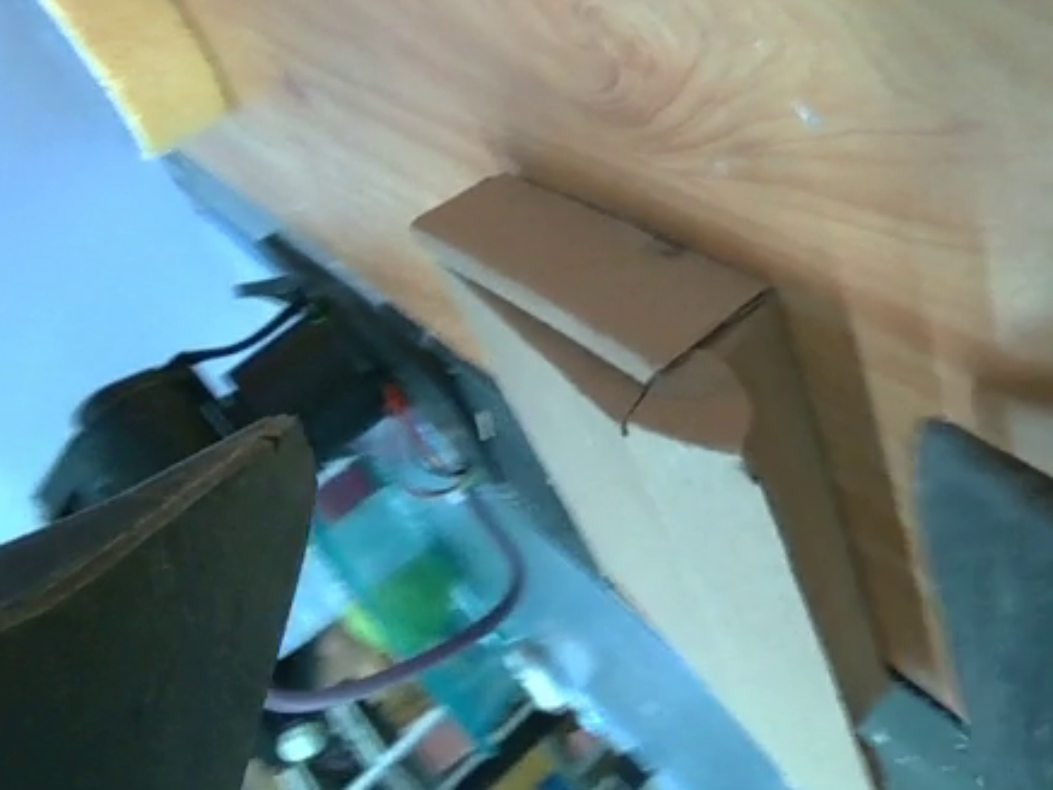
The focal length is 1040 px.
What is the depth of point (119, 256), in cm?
71.0
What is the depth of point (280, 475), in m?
0.13
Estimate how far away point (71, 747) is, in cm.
8.1
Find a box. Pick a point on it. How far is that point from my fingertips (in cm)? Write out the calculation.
Where the fingertips would meet: pixel (572, 442), depth ≈ 14.9 cm
Box: pixel (634, 345), depth ≈ 16.7 cm
Forward = object depth - fingertip depth = 16.7 - 14.9 = 1.8 cm
Right of the fingertips ≈ 0.9 cm
Down from the fingertips ≈ -1.3 cm
Total distance = sqrt(forward^2 + right^2 + down^2) = sqrt(1.8^2 + 0.9^2 + (-1.3)^2) = 2.4 cm
